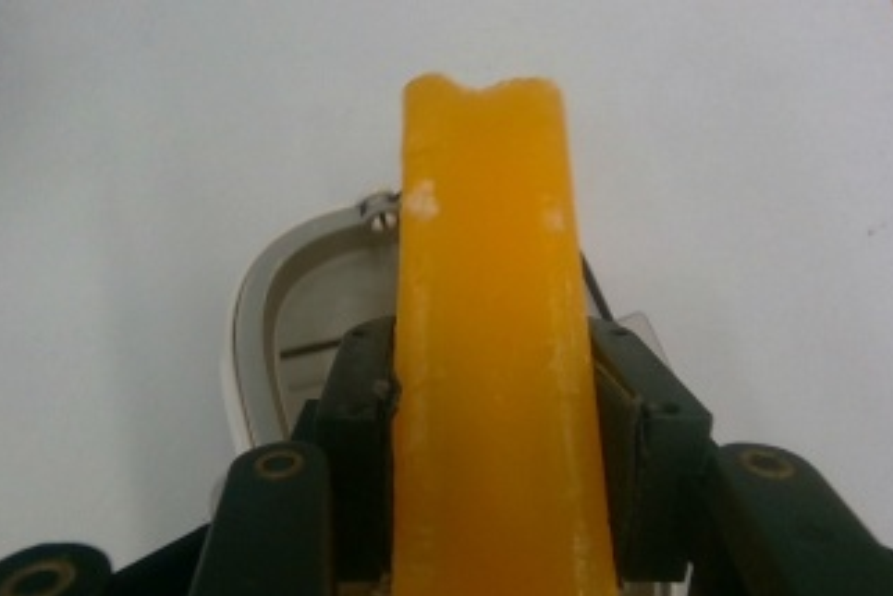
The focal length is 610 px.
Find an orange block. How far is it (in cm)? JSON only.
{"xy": [503, 594], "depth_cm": 7.6}
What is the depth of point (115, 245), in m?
0.198
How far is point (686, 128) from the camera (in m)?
0.208
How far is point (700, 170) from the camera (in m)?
0.203
